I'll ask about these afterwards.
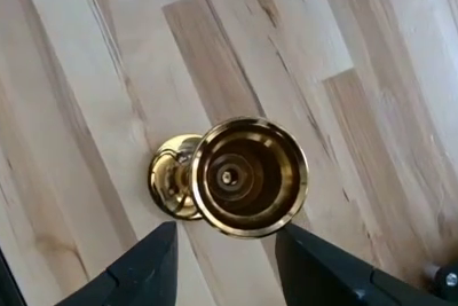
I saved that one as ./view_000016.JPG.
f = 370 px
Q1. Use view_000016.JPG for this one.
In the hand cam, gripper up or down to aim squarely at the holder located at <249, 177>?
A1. up

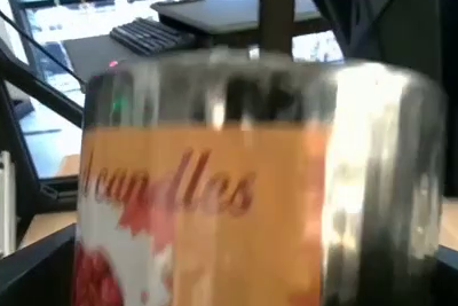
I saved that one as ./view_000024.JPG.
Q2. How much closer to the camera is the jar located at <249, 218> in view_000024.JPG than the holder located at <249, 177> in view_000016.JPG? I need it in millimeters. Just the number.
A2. 53

